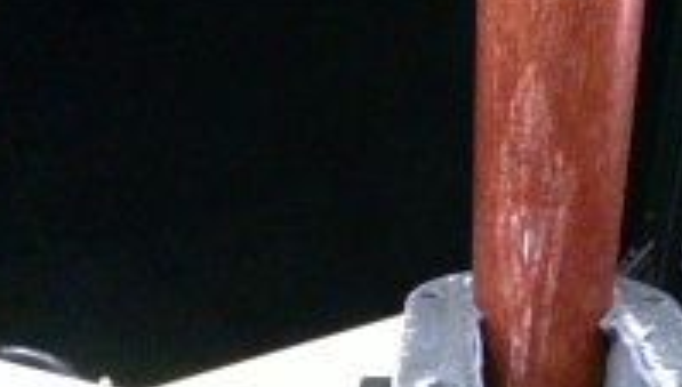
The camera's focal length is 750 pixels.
**I'd like the distance from the camera to the spot at <200, 148>. Use a full sentence.**
The spot at <200, 148> has a depth from the camera of 1.17 metres.

**I'd like the distance from the camera to the spot at <303, 296>. Use a full sentence.**
The spot at <303, 296> has a depth from the camera of 1.33 metres.

**I'd like the distance from the camera to the spot at <231, 241>. Use a full sentence.**
The spot at <231, 241> has a depth from the camera of 1.25 metres.

**I'd like the distance from the camera to the spot at <121, 244>. Use a full sentence.**
The spot at <121, 244> has a depth from the camera of 1.19 metres.

